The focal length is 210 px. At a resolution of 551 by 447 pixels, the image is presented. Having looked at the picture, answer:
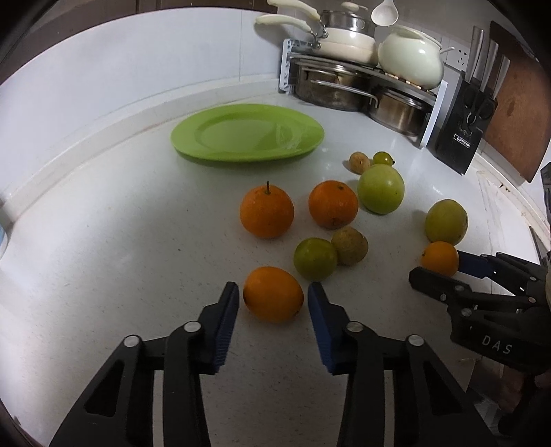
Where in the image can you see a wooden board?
(517, 113)

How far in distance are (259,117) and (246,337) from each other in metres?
0.338

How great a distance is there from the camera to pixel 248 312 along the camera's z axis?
0.127 m

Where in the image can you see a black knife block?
(460,137)

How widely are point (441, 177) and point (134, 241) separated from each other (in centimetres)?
44.9

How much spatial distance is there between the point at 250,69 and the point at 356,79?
255mm

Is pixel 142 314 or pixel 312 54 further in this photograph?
pixel 312 54

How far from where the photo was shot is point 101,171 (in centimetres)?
22.5

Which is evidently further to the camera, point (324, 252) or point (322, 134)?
point (322, 134)

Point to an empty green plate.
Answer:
[248, 132]

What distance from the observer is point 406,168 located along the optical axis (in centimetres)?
27.1

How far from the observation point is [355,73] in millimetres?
347

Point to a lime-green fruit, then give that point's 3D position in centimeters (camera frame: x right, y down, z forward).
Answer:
[315,258], at (2.7, 1.6, 13.1)

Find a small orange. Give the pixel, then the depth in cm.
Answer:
(273, 293), 10.7 cm

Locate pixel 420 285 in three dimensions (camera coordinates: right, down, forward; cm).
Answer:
(10.9, 3.9, 12.6)

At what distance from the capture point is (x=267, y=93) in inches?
18.57

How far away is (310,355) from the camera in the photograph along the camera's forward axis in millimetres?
110

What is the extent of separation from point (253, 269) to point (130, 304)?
0.313ft

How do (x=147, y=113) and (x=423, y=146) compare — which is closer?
(x=147, y=113)

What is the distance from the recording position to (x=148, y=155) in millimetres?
249

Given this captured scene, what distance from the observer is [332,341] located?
0.070m

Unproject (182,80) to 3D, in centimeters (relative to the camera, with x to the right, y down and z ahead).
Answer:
(-18.1, -30.5, 31.1)
